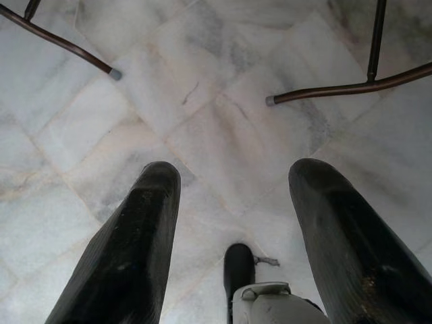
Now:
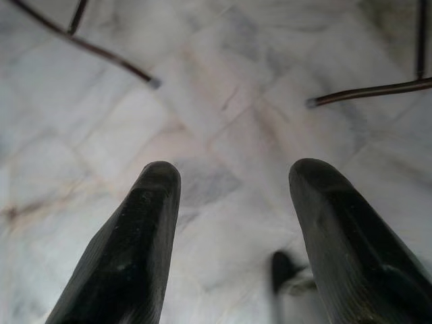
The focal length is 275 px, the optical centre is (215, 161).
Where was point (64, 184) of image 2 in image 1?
[20, 173]
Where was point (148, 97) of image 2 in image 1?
[109, 88]
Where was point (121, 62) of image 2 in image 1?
[83, 52]
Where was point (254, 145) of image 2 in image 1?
[211, 140]
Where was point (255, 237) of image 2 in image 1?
[205, 231]
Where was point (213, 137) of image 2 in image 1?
[171, 131]
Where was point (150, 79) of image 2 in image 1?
[110, 70]
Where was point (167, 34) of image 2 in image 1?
[132, 25]
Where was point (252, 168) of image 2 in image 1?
[206, 163]
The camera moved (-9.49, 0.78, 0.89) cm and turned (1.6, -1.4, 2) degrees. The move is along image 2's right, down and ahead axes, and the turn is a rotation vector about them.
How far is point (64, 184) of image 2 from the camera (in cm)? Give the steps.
Match in image 1: (20, 173)
Lens distortion: small
With the camera's turn undone = (20, 173) rotated by (-1.6, 1.4, -2) degrees = (30, 187)
Parallax in x = 30 − 64 = -34 px
Pixels from centre = 30 − 215 = -185 px
Depth = (focal length × move right − pixels from centre × move ahead) ÷ parallax = (275 × (-9.49) − (-185) × 0.89) ÷ (-34) = (-2609.75 − (-164.65)) ÷ (-34) = -2445.1 ÷ (-34) = 71.9 cm
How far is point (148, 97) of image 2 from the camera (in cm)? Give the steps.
Match in image 1: (109, 88)
Lens distortion: small
With the camera's turn undone = (109, 88) rotated by (-1.6, 1.4, -2) degrees = (115, 100)
Parallax in x = 115 − 148 = -33 px
Pixels from centre = 115 − 215 = -100 px
Depth = (focal length × move right − pixels from centre × move ahead) ÷ parallax = (275 × (-9.49) − (-100) × 0.89) ÷ (-33) = (-2609.75 − (-89)) ÷ (-33) = -2520.75 ÷ (-33) = 76.4 cm
